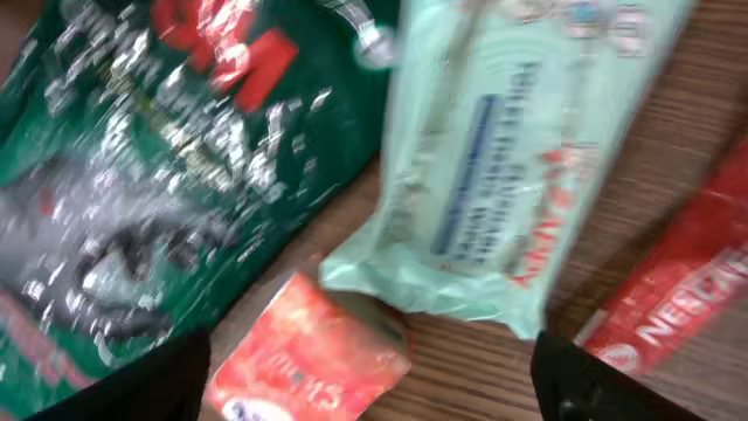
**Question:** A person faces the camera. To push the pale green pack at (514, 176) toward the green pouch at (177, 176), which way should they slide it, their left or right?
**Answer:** right

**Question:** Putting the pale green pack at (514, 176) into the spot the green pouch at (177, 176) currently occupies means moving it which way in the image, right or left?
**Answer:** left

